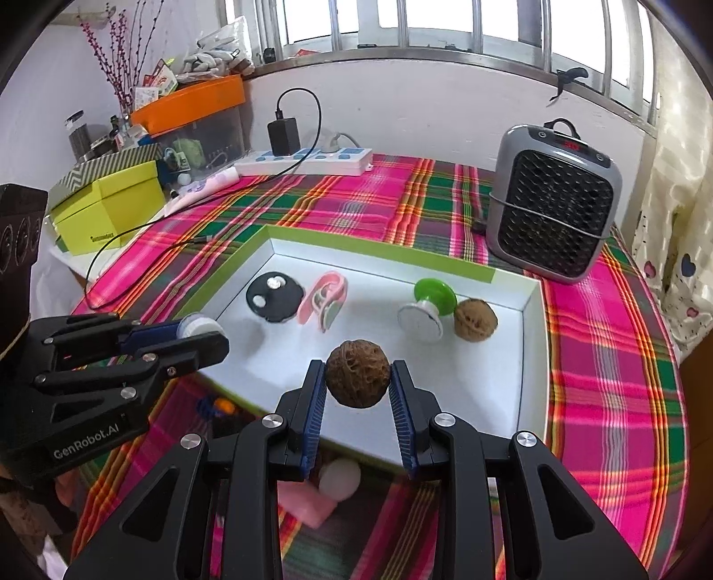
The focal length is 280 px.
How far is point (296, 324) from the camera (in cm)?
20.2
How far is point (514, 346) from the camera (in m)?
0.173
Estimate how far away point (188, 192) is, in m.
0.379
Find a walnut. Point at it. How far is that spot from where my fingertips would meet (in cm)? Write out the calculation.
Where the fingertips would meet: at (356, 375), depth ≈ 12.9 cm
Walnut: at (357, 379), depth ≈ 10.7 cm
Ahead = object depth - fingertip depth = 10.7 - 12.9 = -2.2 cm
Right of the fingertips ≈ 0.0 cm
Down from the fingertips ≈ -0.4 cm
Total distance = sqrt(ahead^2 + right^2 + down^2) = sqrt((-2.2)^2 + 0.0^2 + (-0.4)^2) = 2.2 cm
